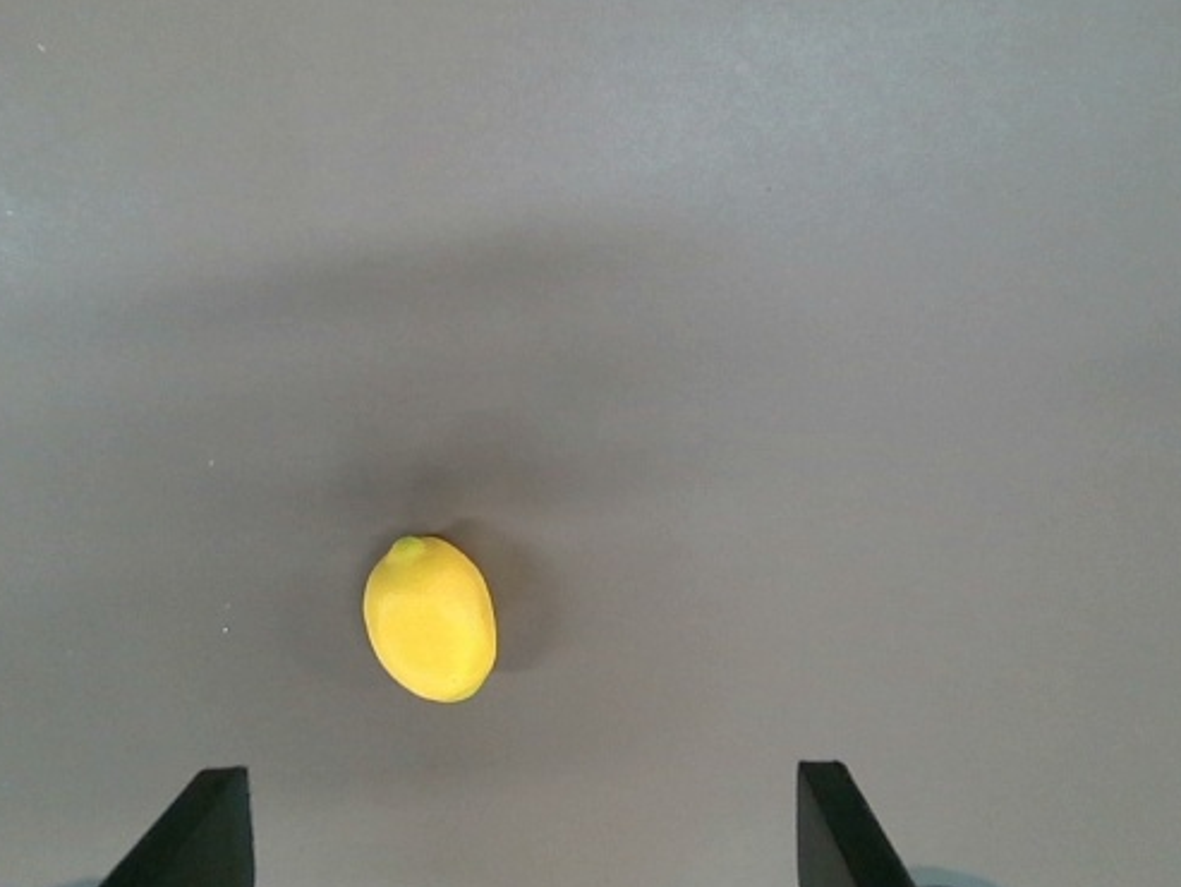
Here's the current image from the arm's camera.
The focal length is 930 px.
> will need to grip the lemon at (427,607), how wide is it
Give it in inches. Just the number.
2.5
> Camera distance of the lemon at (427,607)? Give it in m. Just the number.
0.451
